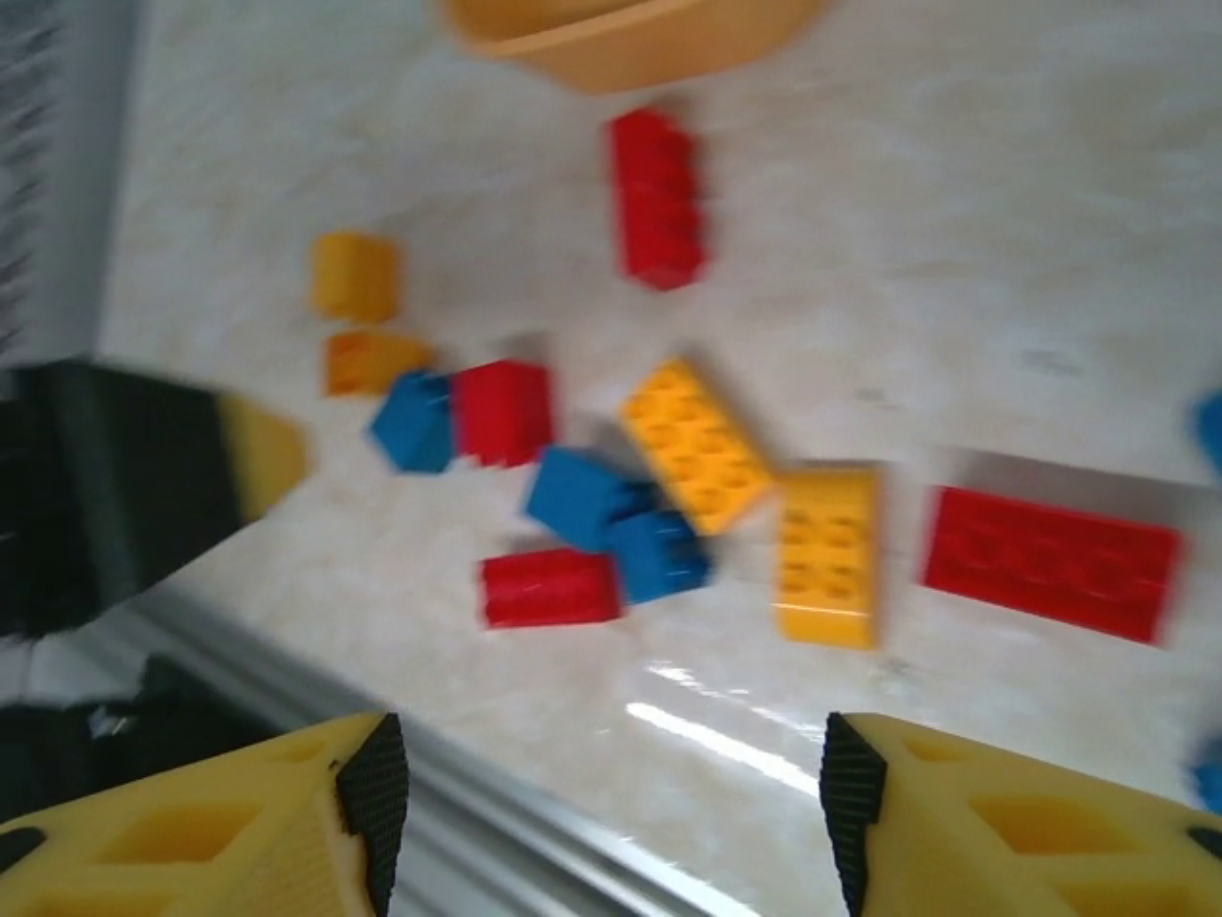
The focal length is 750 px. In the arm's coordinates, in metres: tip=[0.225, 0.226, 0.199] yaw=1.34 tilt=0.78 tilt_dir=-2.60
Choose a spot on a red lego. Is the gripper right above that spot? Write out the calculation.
Red lego: at (1062, 564)
Going straight down, the gripper lands at: (936, 608)
Gap right in the picture: about 0.038 m
Gap up in the picture: about 0.016 m
Picture right, in the arm's axes = (cos(yaw), sin(yaw)) = (cos(1.34), sin(1.34)) = (0.229, 0.973)
Picture up, in the arm's axes = (-sin(yaw), cos(yaw)) = (-0.973, 0.229)
Move = gap right * picture right + gap up * picture up = 0.038 * (0.229, 0.973) + 0.016 * (-0.973, 0.229) = (-0.007, 0.041) m
Goal = tip + move = (0.225, 0.226) + (-0.007, 0.041) = (0.218, 0.267) m
Length of the move = sqrt((-0.007)^2 + 0.041^2) = 0.042 m
Lined up (within 0.02 m)? 0.042 >= 0.02, so no
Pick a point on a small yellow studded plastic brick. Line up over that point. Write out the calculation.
Small yellow studded plastic brick: at (354, 262)
Going straight down, the gripper lands at: (936, 608)
Gap right in the picture: about -0.265 m
Gap up in the picture: about 0.163 m
Picture right, in the arm's axes = (cos(yaw), sin(yaw)) = (cos(1.34), sin(1.34)) = (0.229, 0.973)
Picture up, in the arm's axes = (-sin(yaw), cos(yaw)) = (-0.973, 0.229)
Move = gap right * picture right + gap up * picture up = -0.265 * (0.229, 0.973) + 0.163 * (-0.973, 0.229) = (-0.219, -0.221) m
Goal = tip + move = (0.225, 0.226) + (-0.219, -0.221) = (0.006, 0.005) m
Length of the move = sqrt((-0.219)^2 + (-0.221)^2) = 0.311 m
Already lined up (within 0.02 m)? 0.311 >= 0.02, so no
